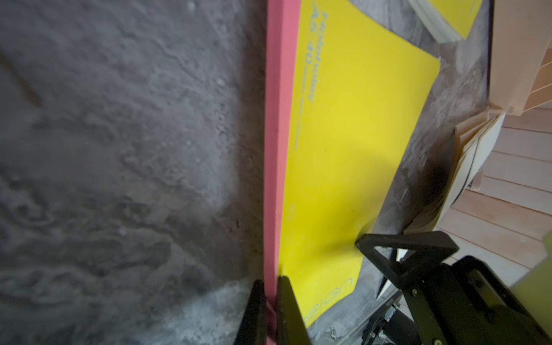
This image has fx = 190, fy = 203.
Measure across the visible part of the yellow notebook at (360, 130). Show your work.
Actual size ≈ 23.2 cm
Edge pixels: (344, 296), (371, 20)
Size in the image = √((371 - 344)² + (296 - 20)²) = 277 px
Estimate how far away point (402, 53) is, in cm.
11.9
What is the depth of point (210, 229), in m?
0.079
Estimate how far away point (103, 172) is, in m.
0.052
